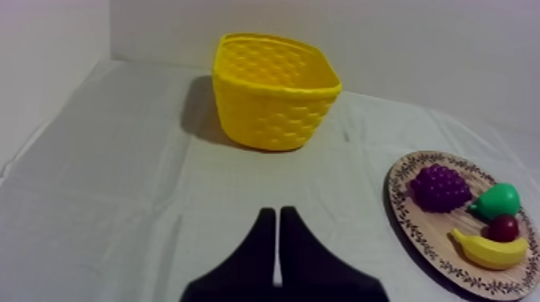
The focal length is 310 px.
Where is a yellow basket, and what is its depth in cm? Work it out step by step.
Position in the image: (280, 112)
Edge pixels: (213, 81), (330, 105)
Apparent span = √((330 − 213)² + (105 − 81)²) = 119 px
Actual span ≈ 16.9 cm
Distance from the camera = focal length × actual span / apparent span = 310 × 16.9 / 119 = 44.0 cm
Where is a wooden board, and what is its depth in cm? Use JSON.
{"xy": [503, 285], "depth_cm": 31.1}
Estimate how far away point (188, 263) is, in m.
0.302
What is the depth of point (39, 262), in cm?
25.2
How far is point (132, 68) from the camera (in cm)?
62.5
